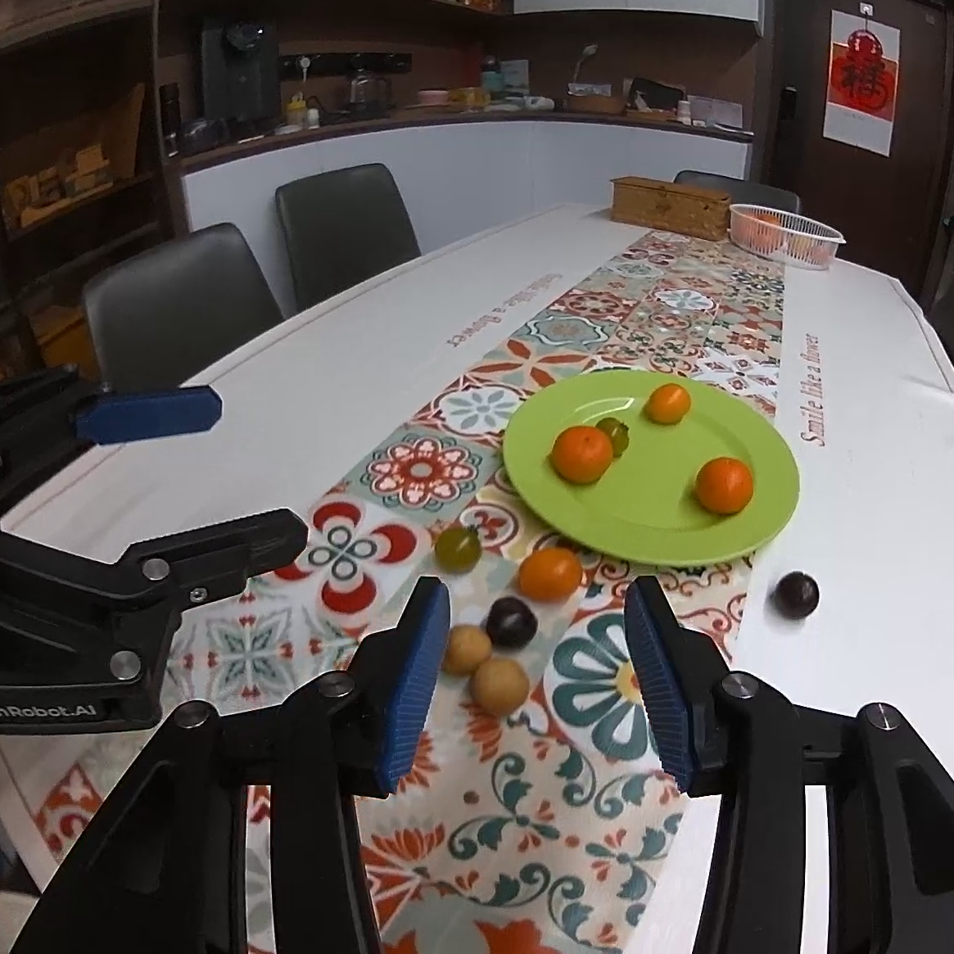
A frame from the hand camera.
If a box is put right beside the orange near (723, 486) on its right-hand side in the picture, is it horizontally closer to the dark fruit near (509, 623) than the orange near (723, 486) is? no
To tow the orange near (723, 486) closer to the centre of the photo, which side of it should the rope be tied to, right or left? left
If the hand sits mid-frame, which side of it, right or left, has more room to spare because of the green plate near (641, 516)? left
